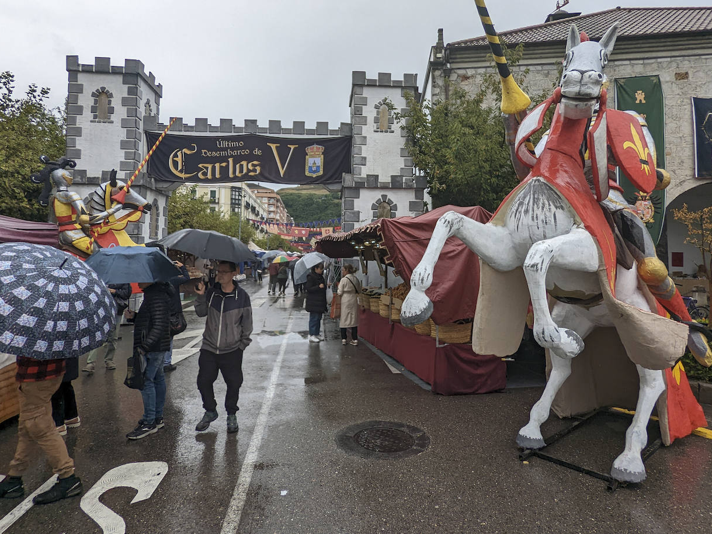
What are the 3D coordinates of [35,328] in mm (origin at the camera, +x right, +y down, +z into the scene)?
(-2156, 415, 2622)

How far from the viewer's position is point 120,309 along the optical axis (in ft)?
18.7

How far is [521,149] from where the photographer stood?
4.00 m

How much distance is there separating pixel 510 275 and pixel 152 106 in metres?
14.1

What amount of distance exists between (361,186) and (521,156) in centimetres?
949

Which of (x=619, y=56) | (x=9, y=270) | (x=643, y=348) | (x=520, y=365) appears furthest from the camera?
(x=619, y=56)

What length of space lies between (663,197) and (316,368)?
44.8 feet

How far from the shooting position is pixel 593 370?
4997mm

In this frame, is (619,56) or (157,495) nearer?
(157,495)

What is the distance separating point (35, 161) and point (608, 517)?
15.5 metres

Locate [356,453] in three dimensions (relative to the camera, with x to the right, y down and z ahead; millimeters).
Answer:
(-3, 1932, 4126)

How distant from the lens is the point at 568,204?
3.42 metres

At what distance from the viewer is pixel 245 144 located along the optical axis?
13538 mm

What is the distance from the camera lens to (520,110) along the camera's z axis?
12.6ft

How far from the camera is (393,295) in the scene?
793 centimetres

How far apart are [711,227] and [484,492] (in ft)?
24.0

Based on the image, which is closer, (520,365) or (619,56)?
(520,365)

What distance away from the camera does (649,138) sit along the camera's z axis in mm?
3753

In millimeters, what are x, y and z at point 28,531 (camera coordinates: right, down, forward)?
(-2416, 1956, 2878)

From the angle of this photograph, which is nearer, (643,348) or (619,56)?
(643,348)

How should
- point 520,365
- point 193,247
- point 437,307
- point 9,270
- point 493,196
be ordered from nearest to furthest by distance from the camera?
1. point 9,270
2. point 193,247
3. point 437,307
4. point 520,365
5. point 493,196

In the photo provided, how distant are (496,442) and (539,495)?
97 centimetres

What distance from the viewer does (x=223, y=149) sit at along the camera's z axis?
44.0 ft
